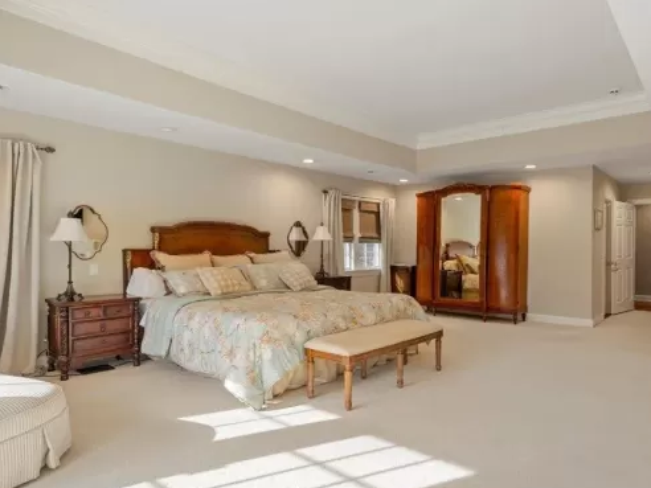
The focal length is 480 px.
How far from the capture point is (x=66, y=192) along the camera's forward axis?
4.68 meters

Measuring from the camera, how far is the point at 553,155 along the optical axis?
5891 mm

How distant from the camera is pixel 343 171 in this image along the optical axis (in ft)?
23.7

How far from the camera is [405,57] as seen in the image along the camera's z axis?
4.12m

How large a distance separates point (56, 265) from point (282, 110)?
2717mm

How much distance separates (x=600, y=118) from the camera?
5.42m

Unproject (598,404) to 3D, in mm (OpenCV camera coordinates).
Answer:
(2046, 1199, 3470)

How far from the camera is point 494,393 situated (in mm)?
3736

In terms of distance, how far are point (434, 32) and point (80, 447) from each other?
3.68 metres

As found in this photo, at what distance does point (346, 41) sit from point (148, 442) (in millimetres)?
3201

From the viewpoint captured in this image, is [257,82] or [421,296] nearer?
[257,82]

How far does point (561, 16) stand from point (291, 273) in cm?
367

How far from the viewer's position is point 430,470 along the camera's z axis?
245 centimetres

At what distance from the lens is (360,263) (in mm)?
8213

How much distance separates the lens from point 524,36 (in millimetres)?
3628

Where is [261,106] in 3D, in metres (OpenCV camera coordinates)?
(-0.65, -1.40, 4.91)

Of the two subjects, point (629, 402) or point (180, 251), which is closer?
point (629, 402)

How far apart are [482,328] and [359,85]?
12.6ft

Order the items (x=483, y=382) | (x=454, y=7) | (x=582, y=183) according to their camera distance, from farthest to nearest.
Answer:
(x=582, y=183) > (x=483, y=382) > (x=454, y=7)

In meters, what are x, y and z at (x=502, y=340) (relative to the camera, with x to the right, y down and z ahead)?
(2.20, 1.20, 5.83)

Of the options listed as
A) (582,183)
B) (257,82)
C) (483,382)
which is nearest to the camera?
(483,382)

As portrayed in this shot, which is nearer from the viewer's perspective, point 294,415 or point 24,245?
point 294,415

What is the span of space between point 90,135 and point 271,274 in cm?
234
